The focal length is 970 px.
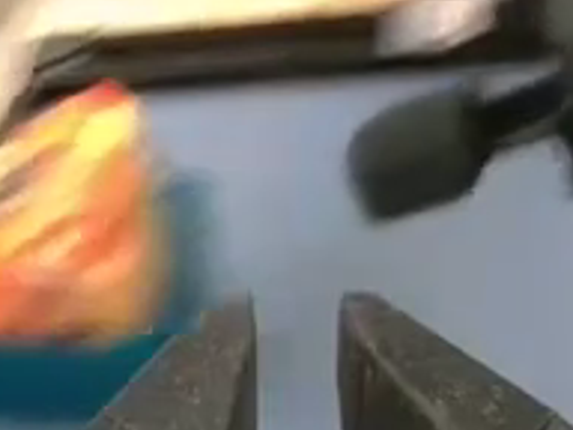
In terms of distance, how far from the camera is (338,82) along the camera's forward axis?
69.2cm

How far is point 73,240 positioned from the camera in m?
0.418

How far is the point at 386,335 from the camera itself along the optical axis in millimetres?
94

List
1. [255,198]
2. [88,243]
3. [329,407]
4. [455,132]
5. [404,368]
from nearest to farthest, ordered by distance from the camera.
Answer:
[404,368] < [455,132] < [88,243] < [329,407] < [255,198]

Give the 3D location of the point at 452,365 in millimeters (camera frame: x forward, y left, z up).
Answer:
(88, -14, -13)

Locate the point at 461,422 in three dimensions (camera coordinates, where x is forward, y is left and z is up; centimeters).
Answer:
(7.6, -1.3, -1.6)

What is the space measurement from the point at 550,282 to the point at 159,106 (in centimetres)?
32.0

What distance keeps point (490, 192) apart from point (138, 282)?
0.746 feet

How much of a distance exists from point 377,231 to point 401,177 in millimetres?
280

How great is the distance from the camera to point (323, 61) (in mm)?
697

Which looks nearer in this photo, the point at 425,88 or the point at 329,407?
the point at 329,407

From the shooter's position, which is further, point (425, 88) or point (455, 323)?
point (425, 88)

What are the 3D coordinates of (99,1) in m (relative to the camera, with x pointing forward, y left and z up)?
(0.841, 0.166, 0.190)

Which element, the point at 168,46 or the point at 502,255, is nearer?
the point at 502,255

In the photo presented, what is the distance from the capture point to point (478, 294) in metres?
0.508

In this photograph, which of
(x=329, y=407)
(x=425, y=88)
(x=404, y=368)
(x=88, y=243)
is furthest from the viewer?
(x=425, y=88)

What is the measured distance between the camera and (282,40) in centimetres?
72.8

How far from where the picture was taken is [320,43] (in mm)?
714

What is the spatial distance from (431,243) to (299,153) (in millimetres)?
126

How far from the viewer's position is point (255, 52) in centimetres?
72.0

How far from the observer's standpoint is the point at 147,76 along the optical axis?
2.358 ft

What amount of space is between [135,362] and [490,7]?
402mm

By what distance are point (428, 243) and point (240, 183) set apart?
133 millimetres
